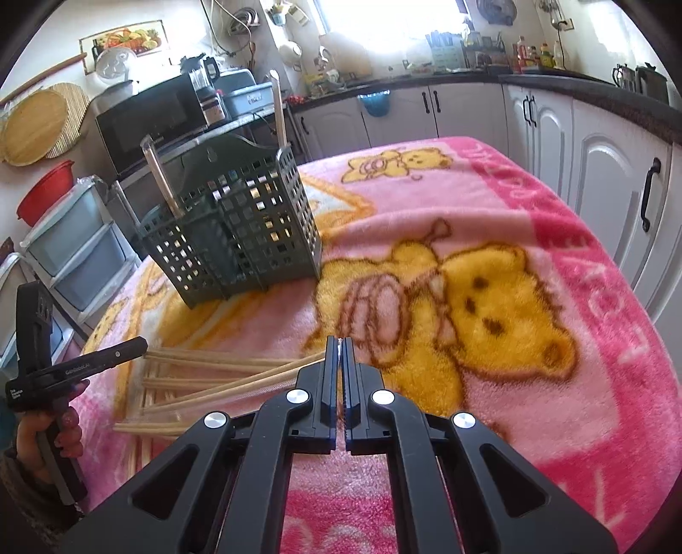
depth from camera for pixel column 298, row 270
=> 25.0 centimetres
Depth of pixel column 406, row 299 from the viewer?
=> 19.9 centimetres
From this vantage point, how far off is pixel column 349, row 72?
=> 147.2 centimetres
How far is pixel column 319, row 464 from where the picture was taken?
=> 12.3 centimetres
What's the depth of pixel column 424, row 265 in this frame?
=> 22.2 centimetres
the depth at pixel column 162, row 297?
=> 32.8 centimetres
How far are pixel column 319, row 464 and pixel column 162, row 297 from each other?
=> 33.6 centimetres
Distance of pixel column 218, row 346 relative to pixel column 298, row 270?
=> 10.6 centimetres
